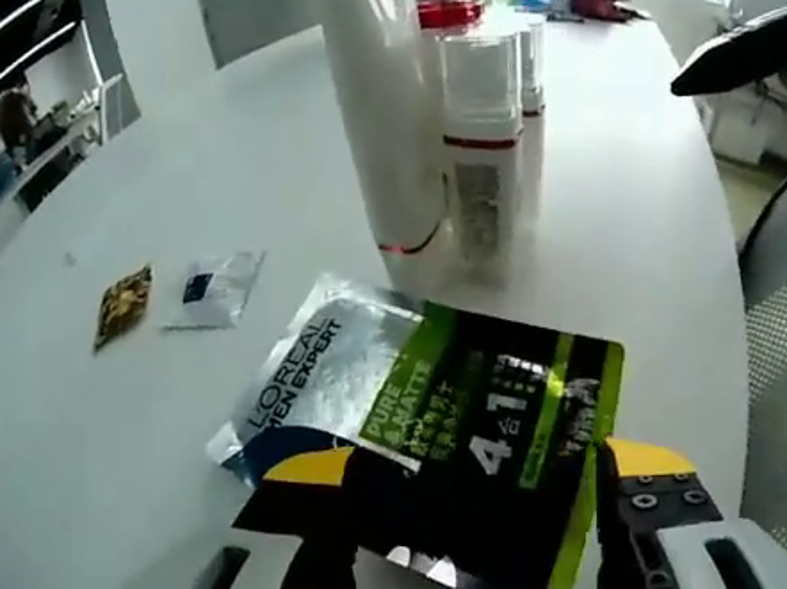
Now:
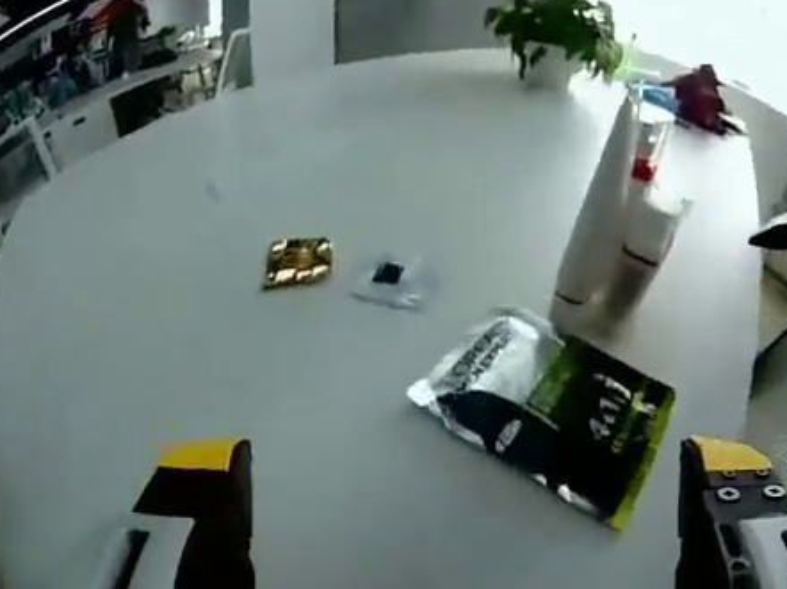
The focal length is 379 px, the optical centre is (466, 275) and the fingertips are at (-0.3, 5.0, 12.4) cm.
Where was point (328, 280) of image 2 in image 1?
[144, 317]
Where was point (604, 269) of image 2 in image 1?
[426, 183]
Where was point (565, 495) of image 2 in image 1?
[446, 577]
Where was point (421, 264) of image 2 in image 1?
[234, 263]
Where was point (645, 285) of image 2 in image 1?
[516, 187]
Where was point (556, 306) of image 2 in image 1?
[390, 264]
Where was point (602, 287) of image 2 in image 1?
[448, 213]
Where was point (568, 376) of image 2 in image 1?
[427, 370]
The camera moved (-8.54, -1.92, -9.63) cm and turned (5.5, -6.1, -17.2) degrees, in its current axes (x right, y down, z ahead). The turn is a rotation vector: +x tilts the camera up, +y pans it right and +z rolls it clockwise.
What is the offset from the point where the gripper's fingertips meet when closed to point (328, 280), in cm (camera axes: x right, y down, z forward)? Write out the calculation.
Match in image 1: (144, 317)
Lens distortion: too large to triangulate
Depth ≈ 30.7 cm
Right of the camera ≈ -11.7 cm
Down from the camera ≈ 0.4 cm
From the fingertips = (right, down, depth) - fingertips = (-11.7, 0.4, 30.7) - (-0.3, 5.0, 12.4) = (-11.4, -4.6, 18.3) cm
Between the fingers? no
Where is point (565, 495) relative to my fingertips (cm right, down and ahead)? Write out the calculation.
Match in image 1: (446, 577)
Lens distortion: too large to triangulate
Depth ≈ 18.8 cm
Right of the camera ≈ 5.8 cm
Down from the camera ≈ 12.8 cm
From the fingertips = (right, down, depth) - fingertips = (5.8, 12.8, 18.8) - (-0.3, 5.0, 12.4) = (6.1, 7.8, 6.4) cm
Between the fingers? no
